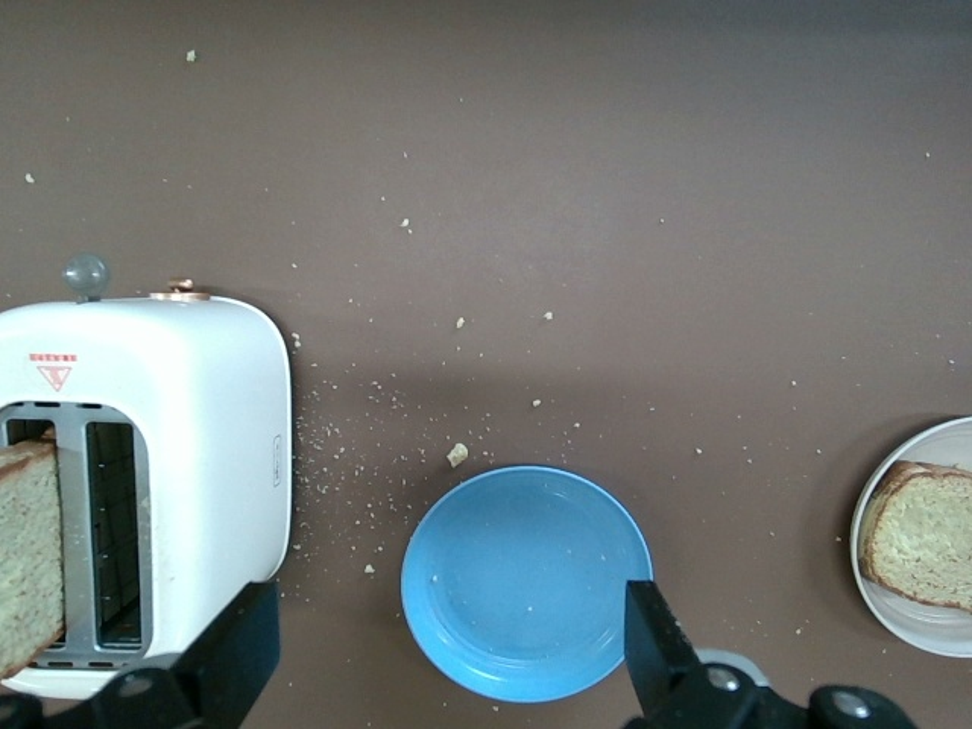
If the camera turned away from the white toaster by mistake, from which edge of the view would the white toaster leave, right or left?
Left
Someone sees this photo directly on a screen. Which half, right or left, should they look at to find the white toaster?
Left
